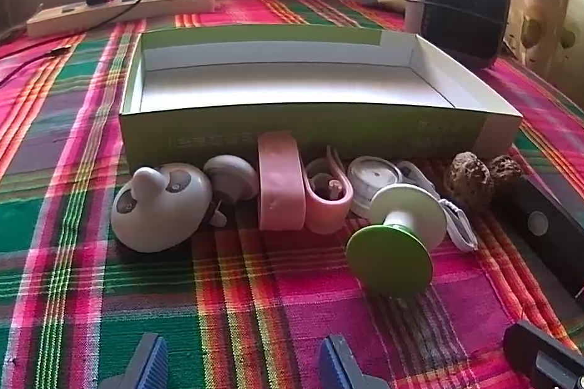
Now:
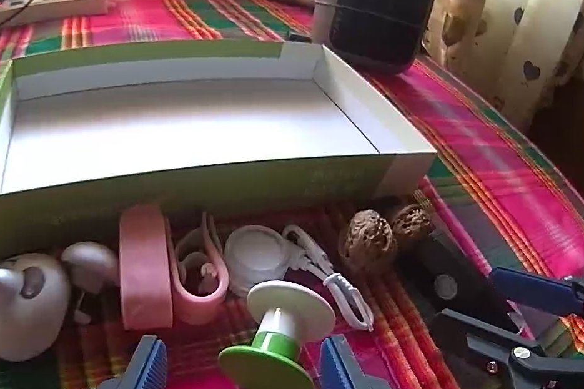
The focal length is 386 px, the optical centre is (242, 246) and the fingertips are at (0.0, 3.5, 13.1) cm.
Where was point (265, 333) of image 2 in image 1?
[391, 225]
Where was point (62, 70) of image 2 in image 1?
[186, 45]
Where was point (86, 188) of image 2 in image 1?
[229, 112]
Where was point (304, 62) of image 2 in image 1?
[401, 50]
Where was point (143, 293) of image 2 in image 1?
[280, 191]
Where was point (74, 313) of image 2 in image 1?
[213, 213]
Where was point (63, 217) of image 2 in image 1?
[204, 139]
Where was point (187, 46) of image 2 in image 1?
[297, 30]
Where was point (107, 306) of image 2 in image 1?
[240, 215]
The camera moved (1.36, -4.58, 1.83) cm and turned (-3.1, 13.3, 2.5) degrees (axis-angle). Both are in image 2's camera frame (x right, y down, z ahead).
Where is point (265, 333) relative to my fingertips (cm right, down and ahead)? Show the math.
In image 1: (391, 225)
Lens distortion: small
Corrected for the turn = (391, 225) rotated by (3.1, -13.3, -2.5) degrees = (294, 201)
Shift in y = 201 − 333 = -132 px
Pixels from centre = 201 − 246 = -45 px
Depth = (focal length × move down − pixels from centre × move ahead) ÷ shift = (386 × (-4.58) − (-45) × 1.83) ÷ (-132) = (-1767.88 − (-82.35)) ÷ (-132) = -1685.53 ÷ (-132) = 12.8 cm
Right of the camera = (x − centre x) × depth ÷ focal length = (265 − 242) × 12.8 ÷ 386 = 0.8 cm
Down from the camera = (y − centre y) × depth ÷ focal length = (333 − 246) × 12.8 ÷ 386 = 2.9 cm
Offset = (right, down, depth) − fingertips = (0.8, 2.9, 12.8) − (0.0, 3.5, 13.1) = (0.8, -0.6, -0.3) cm
Between the fingers? yes
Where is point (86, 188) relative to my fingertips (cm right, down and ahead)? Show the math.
In image 1: (229, 112)
Lens distortion: small
Corrected for the turn = (229, 112) rotated by (3.1, -13.3, -2.5) degrees = (129, 85)
Shift in y = 85 − 188 = -103 px
Pixels from centre = 85 − 246 = -161 px
Depth = (focal length × move down − pixels from centre × move ahead) ÷ shift = (386 × (-4.58) − (-161) × 1.83) ÷ (-103) = (-1767.88 − (-294.63)) ÷ (-103) = -1473.25 ÷ (-103) = 14.3 cm
Right of the camera ≈ -6.2 cm
Down from the camera ≈ -2.3 cm
Offset = (right, down, depth) − fingertips = (-6.2, -2.3, 14.3) − (0.0, 3.5, 13.1) = (-6.2, -5.8, 1.2) cm
Between the fingers? no
